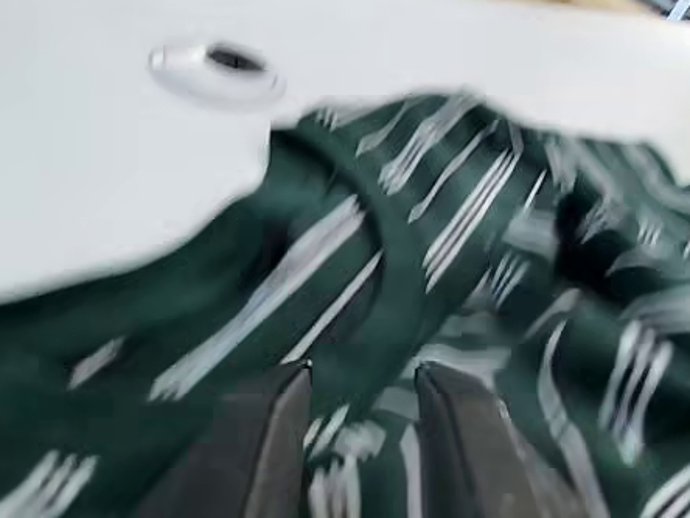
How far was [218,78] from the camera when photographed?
22.7 centimetres

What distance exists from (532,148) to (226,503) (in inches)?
7.95

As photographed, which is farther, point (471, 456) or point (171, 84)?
point (171, 84)

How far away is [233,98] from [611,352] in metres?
0.180

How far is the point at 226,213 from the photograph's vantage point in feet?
0.523

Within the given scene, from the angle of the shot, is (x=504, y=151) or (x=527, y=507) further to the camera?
(x=504, y=151)

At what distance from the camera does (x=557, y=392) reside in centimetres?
11.2

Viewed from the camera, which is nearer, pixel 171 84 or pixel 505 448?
pixel 505 448

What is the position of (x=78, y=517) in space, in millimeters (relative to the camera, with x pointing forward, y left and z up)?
(68, 41, -40)

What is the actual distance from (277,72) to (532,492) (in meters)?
0.232

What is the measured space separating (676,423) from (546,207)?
10.8 centimetres

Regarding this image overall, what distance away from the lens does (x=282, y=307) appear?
120mm

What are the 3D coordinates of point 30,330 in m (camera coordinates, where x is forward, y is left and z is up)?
(0.105, 0.071, -0.016)

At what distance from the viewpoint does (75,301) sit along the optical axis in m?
0.107

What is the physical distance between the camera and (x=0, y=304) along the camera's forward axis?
121 mm

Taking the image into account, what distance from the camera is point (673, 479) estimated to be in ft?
0.316

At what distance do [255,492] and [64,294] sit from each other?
0.084 meters

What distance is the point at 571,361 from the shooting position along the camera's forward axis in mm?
118

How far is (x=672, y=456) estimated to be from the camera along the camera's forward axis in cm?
10.1

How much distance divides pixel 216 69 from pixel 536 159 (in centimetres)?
15.2

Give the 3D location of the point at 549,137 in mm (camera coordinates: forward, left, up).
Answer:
(207, -86, 50)
